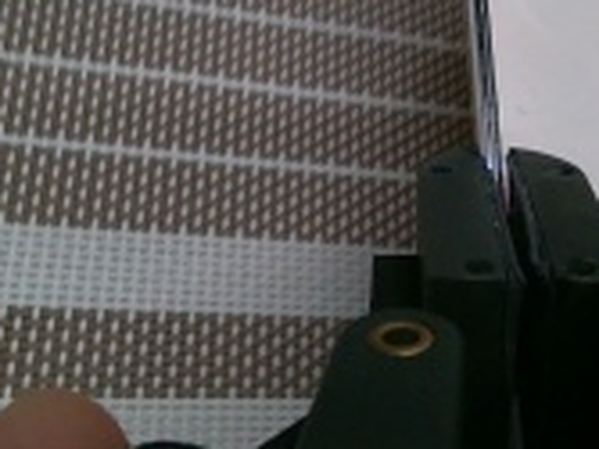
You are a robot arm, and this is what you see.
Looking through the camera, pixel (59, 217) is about 12 cm away.
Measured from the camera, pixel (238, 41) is 13 cm away.
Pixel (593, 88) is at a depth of 14 cm.
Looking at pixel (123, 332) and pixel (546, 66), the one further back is pixel (546, 66).
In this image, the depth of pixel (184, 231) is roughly 12 cm.
